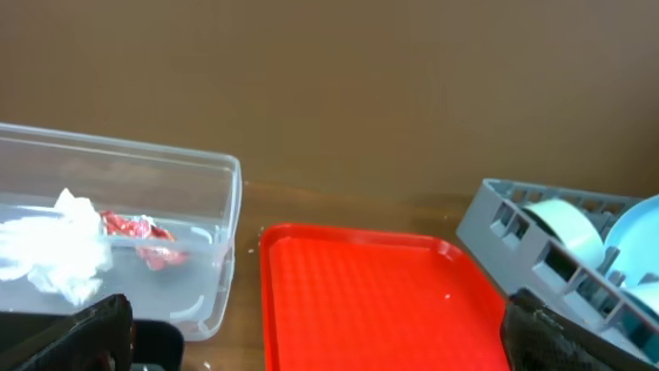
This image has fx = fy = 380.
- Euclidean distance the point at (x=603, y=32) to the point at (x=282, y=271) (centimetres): 62.2
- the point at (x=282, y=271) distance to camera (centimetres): 45.0
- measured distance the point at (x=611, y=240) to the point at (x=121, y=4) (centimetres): 74.8
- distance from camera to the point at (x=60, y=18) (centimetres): 48.9
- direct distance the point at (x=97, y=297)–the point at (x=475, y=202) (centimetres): 51.9
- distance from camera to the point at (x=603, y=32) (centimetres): 60.7
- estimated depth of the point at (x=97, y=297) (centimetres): 34.5
